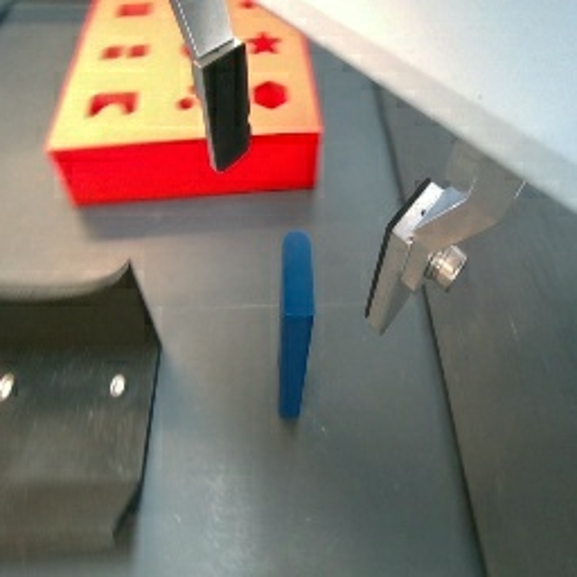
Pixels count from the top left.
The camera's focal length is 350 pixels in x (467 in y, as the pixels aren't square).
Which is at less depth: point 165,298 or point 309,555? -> point 309,555
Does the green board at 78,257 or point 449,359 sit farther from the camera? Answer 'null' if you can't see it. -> null
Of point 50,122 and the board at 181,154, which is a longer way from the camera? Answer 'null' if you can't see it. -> point 50,122
